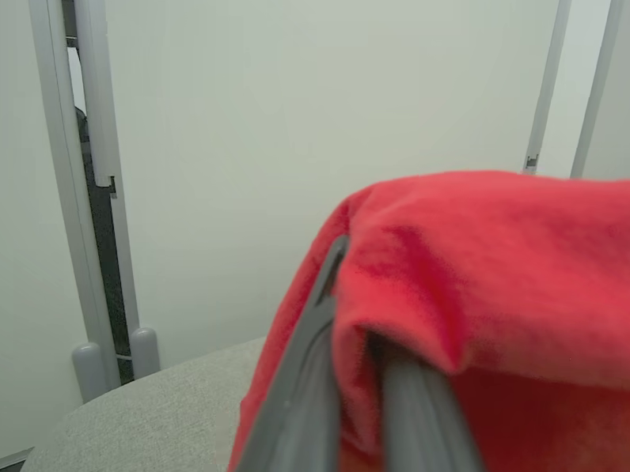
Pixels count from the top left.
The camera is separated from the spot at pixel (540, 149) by 104 centimeters.
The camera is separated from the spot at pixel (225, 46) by 58 centimeters.
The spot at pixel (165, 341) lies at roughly 72 centimeters from the camera.
